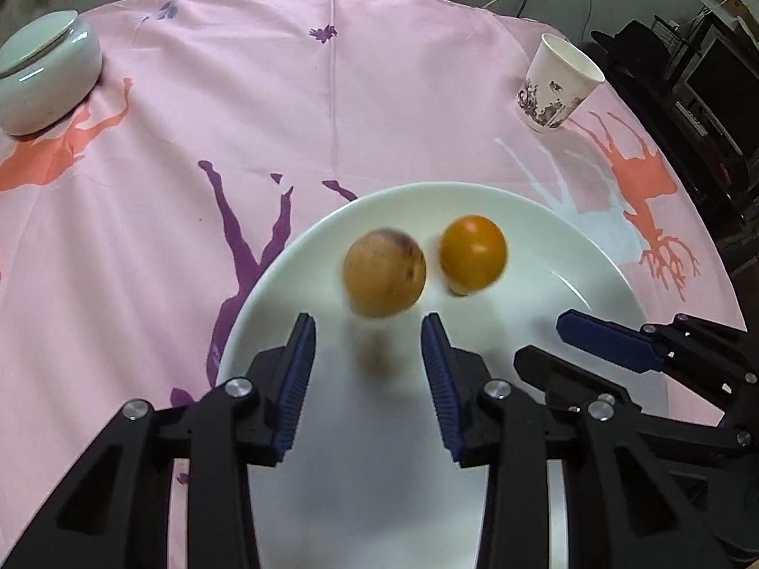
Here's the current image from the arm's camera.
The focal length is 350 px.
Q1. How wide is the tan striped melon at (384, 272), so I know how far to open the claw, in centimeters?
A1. ~3.8 cm

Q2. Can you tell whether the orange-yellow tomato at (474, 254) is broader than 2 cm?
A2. yes

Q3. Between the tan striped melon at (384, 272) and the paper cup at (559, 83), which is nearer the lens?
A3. the tan striped melon

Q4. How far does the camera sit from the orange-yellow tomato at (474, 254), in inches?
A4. ~6.4 in

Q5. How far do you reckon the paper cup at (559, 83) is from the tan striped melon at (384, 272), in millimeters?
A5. ~246 mm

